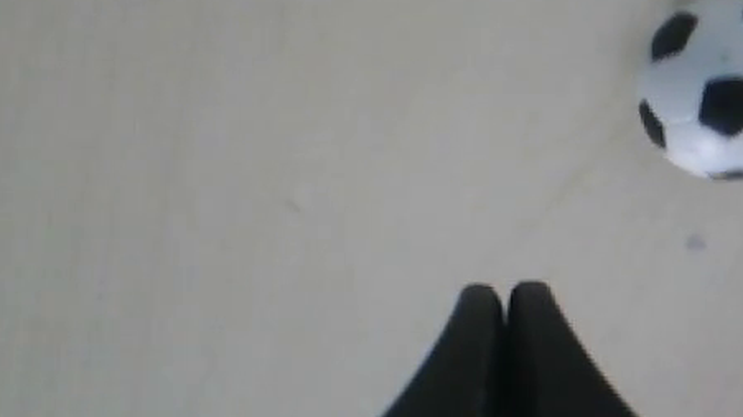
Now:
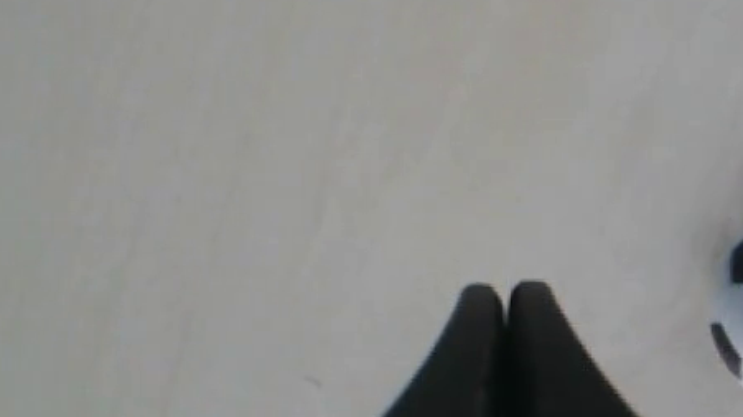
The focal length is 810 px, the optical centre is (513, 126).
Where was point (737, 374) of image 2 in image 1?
[662, 146]
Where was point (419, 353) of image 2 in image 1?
[379, 174]
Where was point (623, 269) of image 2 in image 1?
[560, 80]
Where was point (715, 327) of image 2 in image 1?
[642, 107]
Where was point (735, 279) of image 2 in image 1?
[654, 56]
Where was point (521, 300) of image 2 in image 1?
on the gripper
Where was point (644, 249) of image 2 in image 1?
[578, 59]
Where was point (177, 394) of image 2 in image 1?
[155, 230]
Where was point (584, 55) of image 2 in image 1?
out of view
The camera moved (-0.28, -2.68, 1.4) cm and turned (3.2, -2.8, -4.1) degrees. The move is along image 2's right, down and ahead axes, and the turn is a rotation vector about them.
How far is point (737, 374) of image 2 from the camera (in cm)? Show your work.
Match in image 1: (662, 146)
Lens distortion: small
Without the rotation = (662, 146) rotated by (-3.2, 2.8, 4.1) degrees = (700, 204)
Disparity in y = 204 − 374 = -170 px
Pixels from centre = 204 − 126 = 78 px
Depth = (focal length × move down − pixels from centre × move ahead) / disparity = (810 × (-2.68) − 78 × 1.4) / (-170) = (-2170.8 − 109.2) / (-170) = -2280 / (-170) = 13.4 cm
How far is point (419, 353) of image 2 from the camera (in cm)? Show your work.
Match in image 1: (379, 174)
Lens distortion: small
Without the rotation = (379, 174) rotated by (-3.2, 2.8, 4.1) degrees = (414, 211)
Disparity in y = 211 − 353 = -142 px
Pixels from centre = 211 − 126 = 85 px
Depth = (focal length × move down − pixels from centre × move ahead) / disparity = (810 × (-2.68) − 85 × 1.4) / (-142) = (-2170.8 − 119) / (-142) = -2289.8 / (-142) = 16.1 cm
